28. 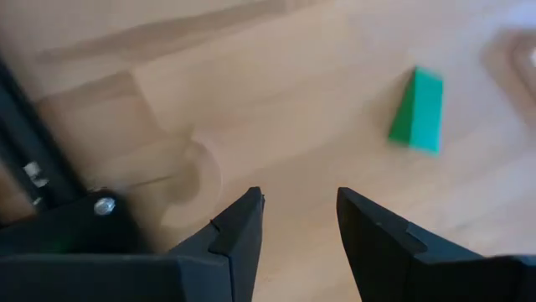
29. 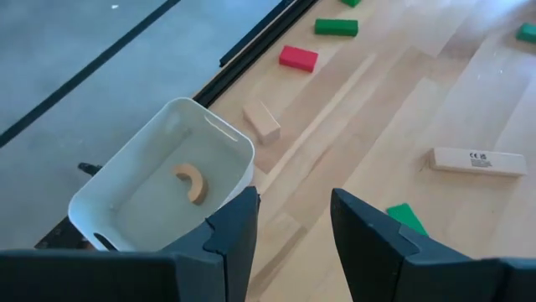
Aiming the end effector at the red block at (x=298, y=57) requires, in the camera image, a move up.
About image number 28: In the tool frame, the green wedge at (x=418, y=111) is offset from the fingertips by 0.104 meters right, 0.015 meters up and 0.112 meters forward.
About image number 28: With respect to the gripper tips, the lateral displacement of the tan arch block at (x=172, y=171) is 0.078 meters left.
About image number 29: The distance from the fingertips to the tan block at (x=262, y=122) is 0.294 meters.
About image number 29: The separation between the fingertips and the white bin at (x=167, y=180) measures 0.326 meters.
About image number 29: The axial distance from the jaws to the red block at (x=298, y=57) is 0.389 meters.
